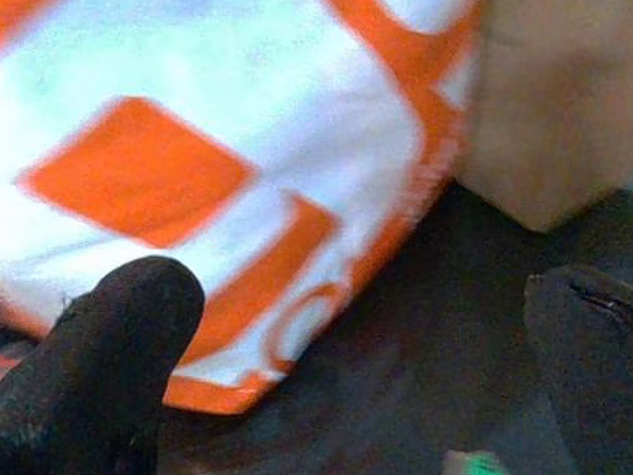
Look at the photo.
### From where the camera stands, is the point at (271, 12) or the point at (444, 380) closer? Answer in a sentence.
The point at (271, 12) is nearer the lens.

### Which is at less depth: the point at (603, 408) or the point at (5, 134)? Tell me briefly.
the point at (603, 408)

### Tell me how far into the scene the point at (264, 66) sits, measured from the camera. In centimeters, please. Answer in a sentence.
The camera is 19.5 cm from the point at (264, 66).

### Guess how far the point at (29, 39) is from the lens. In centimeters, please. Answer in a sentence.
It's about 15.4 cm away.

### How far apart are the point at (444, 380) and the point at (264, 66) in real space, point to point? In centimeters, please. Answer in a sentence.
It comes to 20.4 cm.

### What's the depth to the point at (118, 451)? In centimeters, please. Answer in a sentence.
I'd say 6.9 cm.

### how far between the point at (118, 451) and the point at (29, 39)
In centimeters, please. Tell me briefly.
Just about 13.3 cm.

